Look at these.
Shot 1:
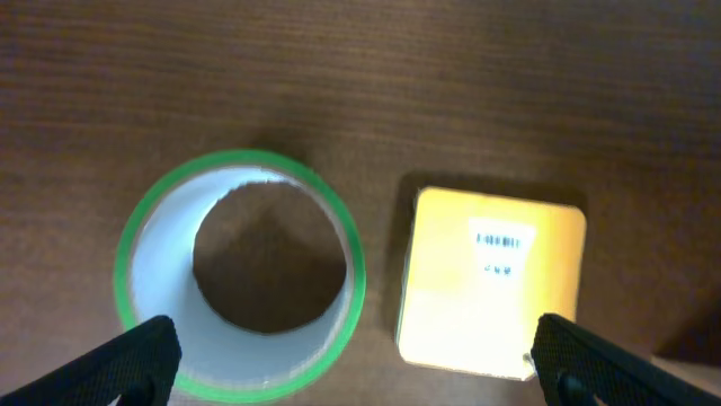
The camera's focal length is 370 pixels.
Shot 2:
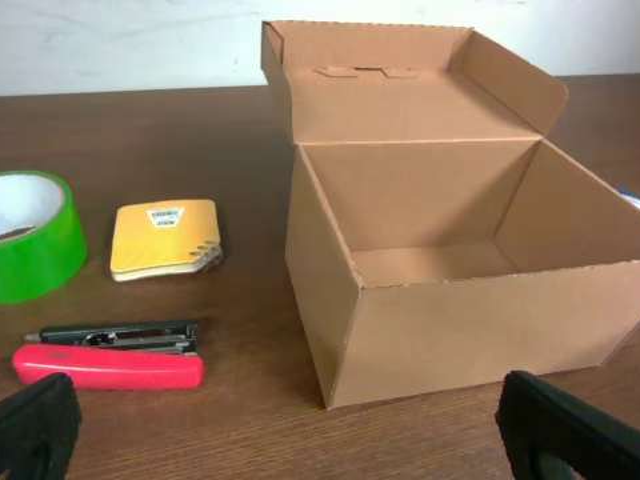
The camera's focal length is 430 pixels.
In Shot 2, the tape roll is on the left.
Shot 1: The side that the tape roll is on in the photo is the left.
